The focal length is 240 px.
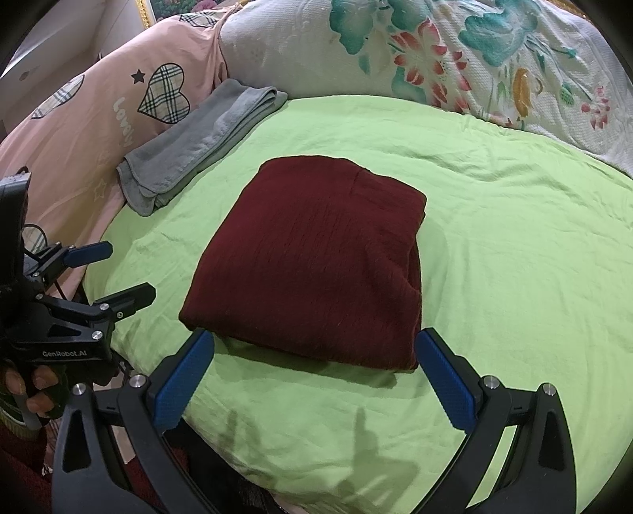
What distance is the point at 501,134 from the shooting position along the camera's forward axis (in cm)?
35.4

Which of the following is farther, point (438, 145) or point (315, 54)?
point (315, 54)

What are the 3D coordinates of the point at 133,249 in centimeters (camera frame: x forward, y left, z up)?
(38.4, 35.0, 1.9)

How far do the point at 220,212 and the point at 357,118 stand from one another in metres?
0.354

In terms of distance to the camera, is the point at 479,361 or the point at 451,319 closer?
the point at 479,361

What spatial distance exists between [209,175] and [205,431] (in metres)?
0.492

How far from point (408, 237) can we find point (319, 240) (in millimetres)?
84

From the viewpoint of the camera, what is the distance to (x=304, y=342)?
0.186 meters

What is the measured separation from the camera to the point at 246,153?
50.7 centimetres

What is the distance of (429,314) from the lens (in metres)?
0.222

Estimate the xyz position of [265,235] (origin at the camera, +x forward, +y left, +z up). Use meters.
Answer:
(0.233, 0.045, 0.023)

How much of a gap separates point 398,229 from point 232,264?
0.162 meters

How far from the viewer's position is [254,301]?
201mm

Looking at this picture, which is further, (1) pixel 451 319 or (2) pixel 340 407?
(1) pixel 451 319

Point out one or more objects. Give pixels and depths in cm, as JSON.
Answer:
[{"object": "dark red garment", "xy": [313, 261], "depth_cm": 21.0}, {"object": "green bed sheet", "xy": [514, 222], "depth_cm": 25.1}]

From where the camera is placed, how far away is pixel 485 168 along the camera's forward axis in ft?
1.059

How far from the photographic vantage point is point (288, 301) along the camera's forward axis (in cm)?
19.8

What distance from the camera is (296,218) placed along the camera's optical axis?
245 mm
